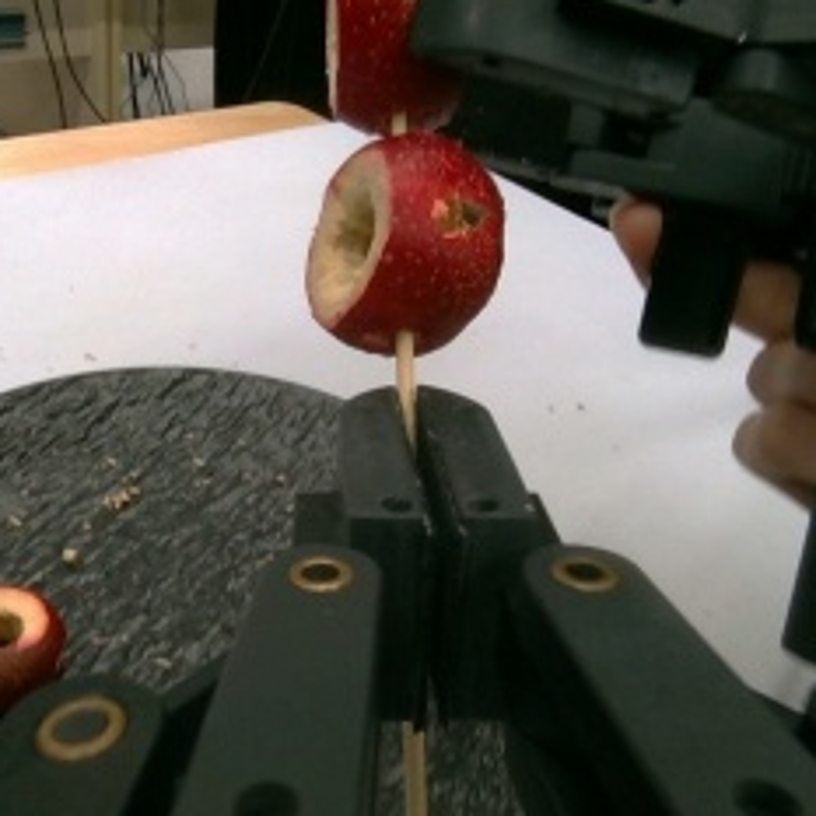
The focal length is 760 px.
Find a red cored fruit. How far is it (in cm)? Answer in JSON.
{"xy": [408, 236], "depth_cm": 8.4}
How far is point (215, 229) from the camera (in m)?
0.402
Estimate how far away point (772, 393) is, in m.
0.151
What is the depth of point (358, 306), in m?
0.091
